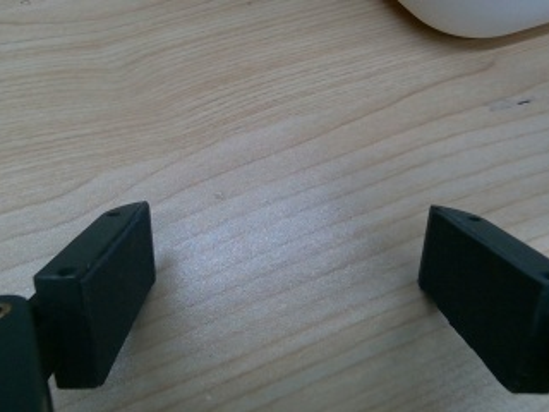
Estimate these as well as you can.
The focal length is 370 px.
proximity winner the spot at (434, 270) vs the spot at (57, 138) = the spot at (434, 270)
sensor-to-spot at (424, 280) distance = 10.4 centimetres
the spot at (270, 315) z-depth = 10.0 centimetres
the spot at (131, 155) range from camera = 12.2 centimetres
